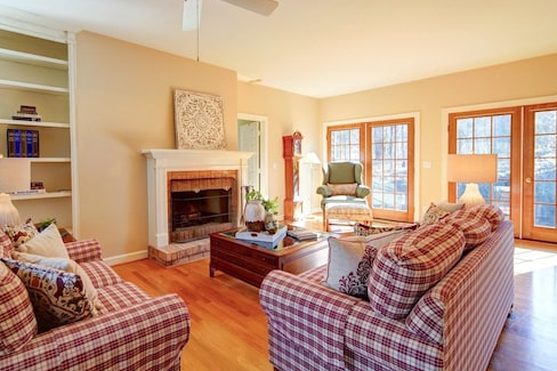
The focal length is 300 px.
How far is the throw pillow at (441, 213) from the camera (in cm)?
247.3
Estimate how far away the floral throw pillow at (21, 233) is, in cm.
175.7
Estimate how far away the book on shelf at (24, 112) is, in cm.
295.3
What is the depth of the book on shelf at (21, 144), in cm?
292.4
